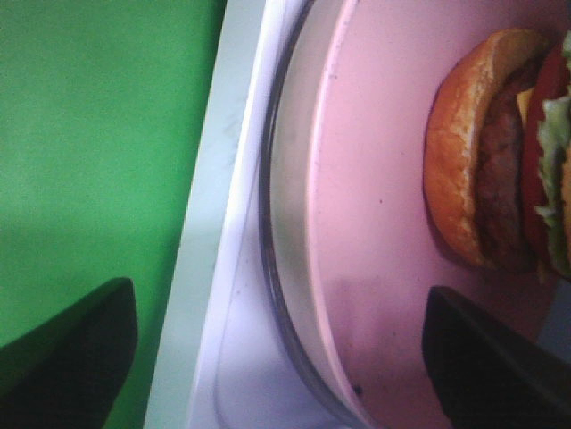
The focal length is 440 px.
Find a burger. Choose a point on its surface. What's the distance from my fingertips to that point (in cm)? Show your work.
Where the fingertips would meet: at (286, 315), depth ~ 12.0 cm
Burger: at (498, 154), depth ~ 17.4 cm
Ahead = object depth - fingertip depth = 17.4 - 12.0 = 5.4 cm
Right of the fingertips ~ 8.2 cm
Down from the fingertips ~ -4.8 cm
Total distance = sqrt(ahead**2 + right**2 + down**2) = sqrt(5.4**2 + 8.2**2 + (-4.8)**2) = 10.9 cm
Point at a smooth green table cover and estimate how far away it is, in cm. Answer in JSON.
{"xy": [105, 78], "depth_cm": 15.5}
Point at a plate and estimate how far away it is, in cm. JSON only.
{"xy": [355, 249], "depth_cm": 17.2}
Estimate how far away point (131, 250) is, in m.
0.167
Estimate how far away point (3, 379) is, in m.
0.069
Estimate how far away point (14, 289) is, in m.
0.144
